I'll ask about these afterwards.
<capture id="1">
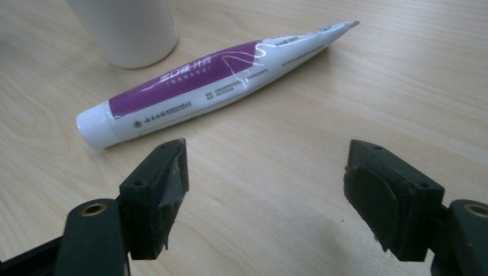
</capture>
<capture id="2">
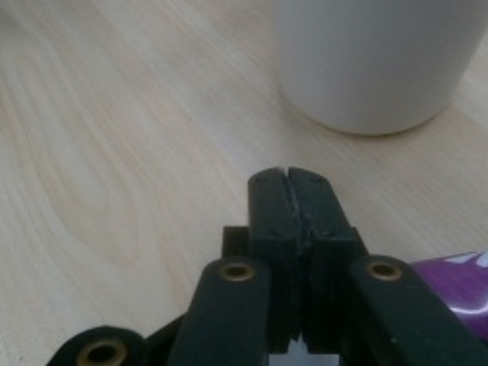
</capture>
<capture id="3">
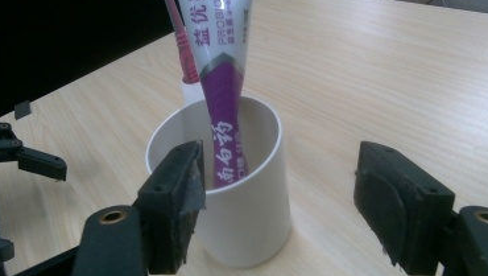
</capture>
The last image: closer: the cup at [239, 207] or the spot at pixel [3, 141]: the cup at [239, 207]
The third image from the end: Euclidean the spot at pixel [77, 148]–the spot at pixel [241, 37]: 16.5 cm
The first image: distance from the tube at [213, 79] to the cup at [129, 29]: 8.3 cm
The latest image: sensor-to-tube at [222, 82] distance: 14.6 cm
